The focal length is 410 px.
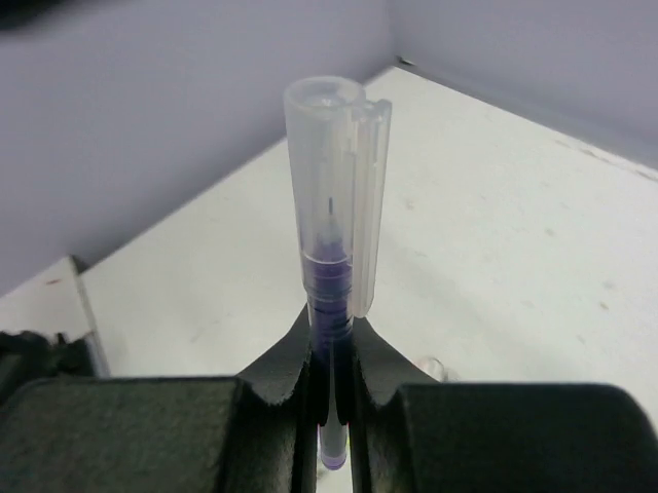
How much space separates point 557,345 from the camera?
0.408 meters

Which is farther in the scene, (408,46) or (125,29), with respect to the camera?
(408,46)

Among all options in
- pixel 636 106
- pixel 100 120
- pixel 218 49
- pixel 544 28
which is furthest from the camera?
pixel 218 49

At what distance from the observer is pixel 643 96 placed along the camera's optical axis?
49.9cm

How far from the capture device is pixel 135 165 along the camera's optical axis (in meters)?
0.663

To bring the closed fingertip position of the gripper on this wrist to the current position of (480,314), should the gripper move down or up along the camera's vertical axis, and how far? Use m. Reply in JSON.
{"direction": "down", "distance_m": 0.051}

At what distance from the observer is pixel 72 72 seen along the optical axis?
54.6cm

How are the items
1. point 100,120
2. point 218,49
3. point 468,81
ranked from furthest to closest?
point 468,81
point 218,49
point 100,120

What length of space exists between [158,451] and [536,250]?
51.4 centimetres

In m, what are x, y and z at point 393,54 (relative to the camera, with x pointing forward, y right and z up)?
(0.843, 0.117, 0.415)

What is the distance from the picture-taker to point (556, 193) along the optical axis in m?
0.521

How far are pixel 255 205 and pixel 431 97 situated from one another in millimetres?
365

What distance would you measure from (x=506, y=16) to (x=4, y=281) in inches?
34.59

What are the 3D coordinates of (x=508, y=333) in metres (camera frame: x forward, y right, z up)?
(0.428, 0.182, -0.086)

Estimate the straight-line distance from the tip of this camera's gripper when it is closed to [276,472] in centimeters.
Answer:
9.7

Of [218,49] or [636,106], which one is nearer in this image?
[636,106]

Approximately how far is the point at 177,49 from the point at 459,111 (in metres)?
0.455

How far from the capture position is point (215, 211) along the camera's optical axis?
2.209ft

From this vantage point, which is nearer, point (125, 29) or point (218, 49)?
point (125, 29)

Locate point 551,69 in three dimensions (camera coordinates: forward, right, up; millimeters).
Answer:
(576, 309, 265)

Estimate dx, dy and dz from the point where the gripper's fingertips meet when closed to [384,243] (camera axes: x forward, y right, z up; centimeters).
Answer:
(39.3, 6.4, 3.0)

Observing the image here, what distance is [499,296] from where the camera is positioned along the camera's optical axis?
0.456 m

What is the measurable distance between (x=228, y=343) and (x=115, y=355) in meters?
0.168

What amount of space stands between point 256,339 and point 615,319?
1.303 ft

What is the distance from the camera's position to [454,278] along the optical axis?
0.483 meters

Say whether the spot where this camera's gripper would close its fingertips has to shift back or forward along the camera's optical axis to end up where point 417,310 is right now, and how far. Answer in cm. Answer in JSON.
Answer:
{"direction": "forward", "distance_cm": 32.1}

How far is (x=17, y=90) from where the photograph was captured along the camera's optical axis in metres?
0.524
